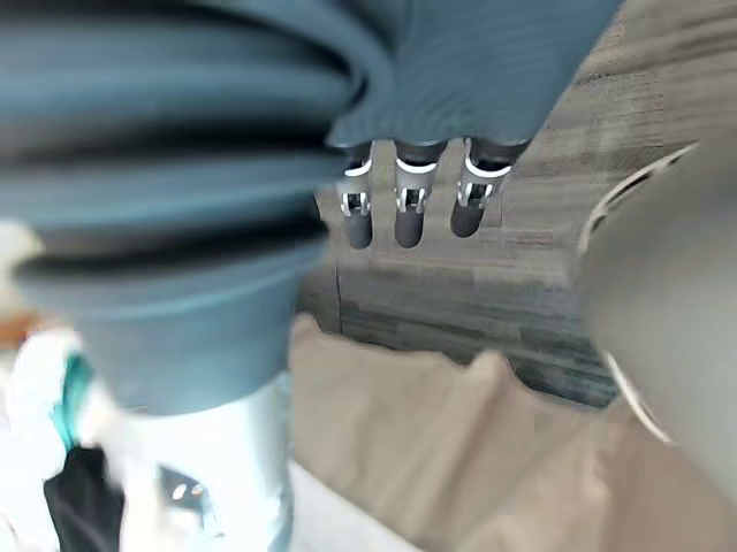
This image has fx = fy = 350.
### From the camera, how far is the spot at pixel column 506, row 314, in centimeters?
66.3 cm.

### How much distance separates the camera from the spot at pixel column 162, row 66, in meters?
0.042 m.

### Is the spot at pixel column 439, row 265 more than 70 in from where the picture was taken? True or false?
False.

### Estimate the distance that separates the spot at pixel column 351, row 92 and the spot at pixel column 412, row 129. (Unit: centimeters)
2.6 cm.

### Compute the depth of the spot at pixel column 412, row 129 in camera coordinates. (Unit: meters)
0.082 m.

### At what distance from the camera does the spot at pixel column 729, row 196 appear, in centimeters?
12.1 cm.

